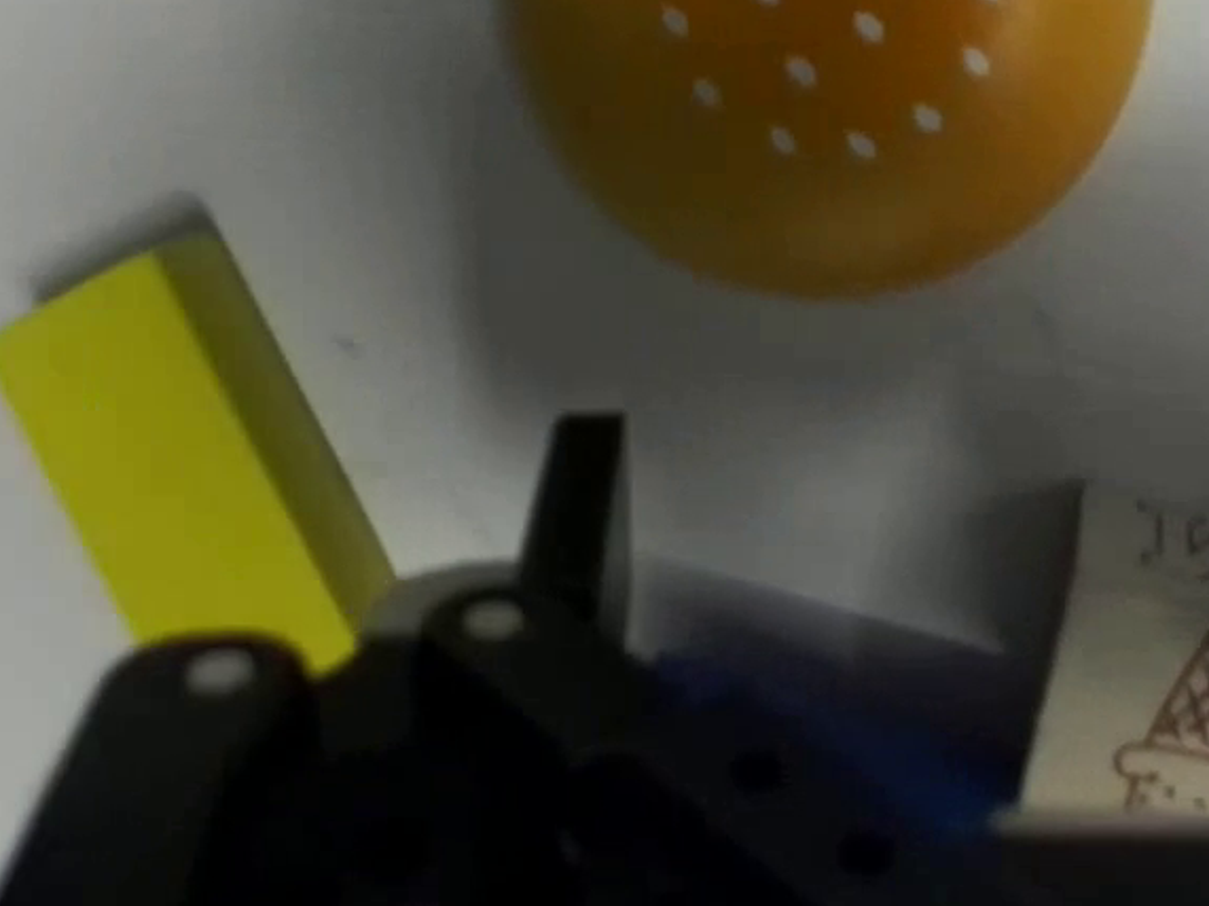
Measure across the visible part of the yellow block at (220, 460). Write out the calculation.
Actual size ~ 3.1 cm
Endpoints: (79, 534), (312, 413)
Size in the image = sqrt((312 - 79)**2 + (534 - 413)**2) = 263 px
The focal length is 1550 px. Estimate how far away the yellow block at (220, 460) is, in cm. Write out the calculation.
Distance from the camera = focal length * actual size / size in the image = 1550 * 3.1 / 263 = 18.3 cm
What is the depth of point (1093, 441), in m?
0.17
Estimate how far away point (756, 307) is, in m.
0.18
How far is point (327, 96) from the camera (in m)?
0.19
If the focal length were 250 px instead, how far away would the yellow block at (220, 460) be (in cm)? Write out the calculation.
Distance from the camera = focal length * actual size / size in the image = 250 * 3.1 / 263 = 2.9 cm
